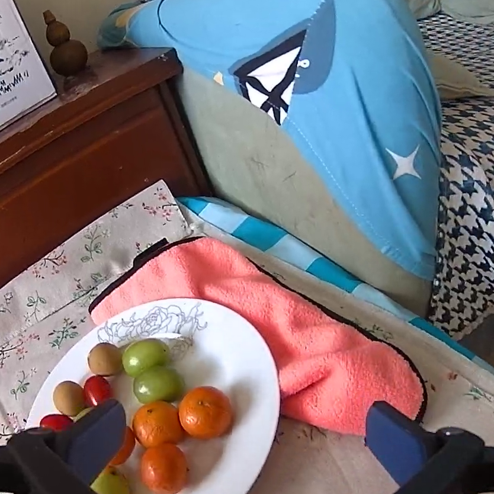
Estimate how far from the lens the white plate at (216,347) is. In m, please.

It's about 0.314 metres away.

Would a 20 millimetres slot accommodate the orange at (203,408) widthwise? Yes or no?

no

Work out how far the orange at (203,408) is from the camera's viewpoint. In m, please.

The camera is 0.259 metres from the orange at (203,408).

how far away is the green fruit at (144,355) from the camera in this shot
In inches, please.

That's 12.0 inches.

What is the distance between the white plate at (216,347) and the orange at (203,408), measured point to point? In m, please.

My estimate is 0.064 metres.

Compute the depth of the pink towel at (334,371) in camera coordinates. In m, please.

Approximately 0.250 metres.

